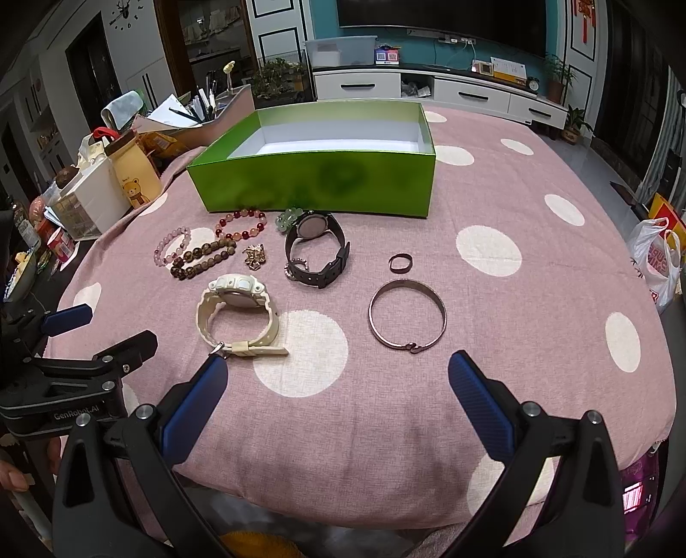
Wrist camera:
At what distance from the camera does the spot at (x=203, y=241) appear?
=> 28.1 cm
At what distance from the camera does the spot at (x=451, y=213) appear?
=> 26.8 cm
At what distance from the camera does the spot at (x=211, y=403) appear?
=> 8.9 cm
